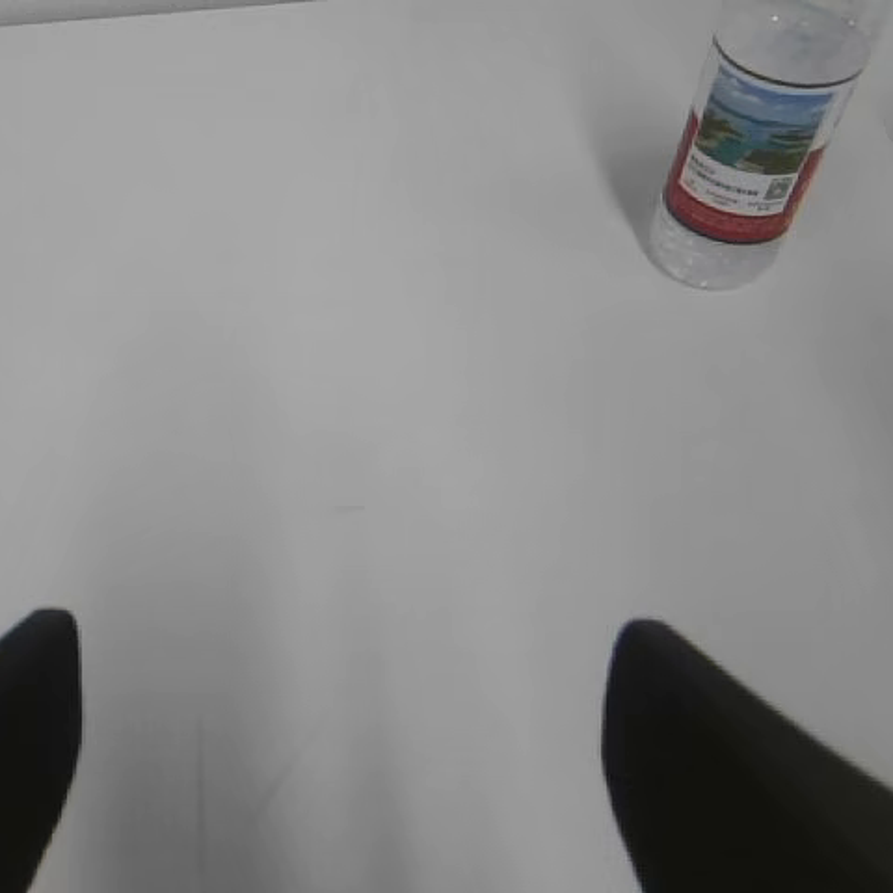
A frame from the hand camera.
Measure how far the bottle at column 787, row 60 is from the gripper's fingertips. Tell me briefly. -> About 34.8 cm straight-line.
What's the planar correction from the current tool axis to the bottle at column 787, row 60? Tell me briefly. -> Go 17.5 cm right and 7.3 cm up.
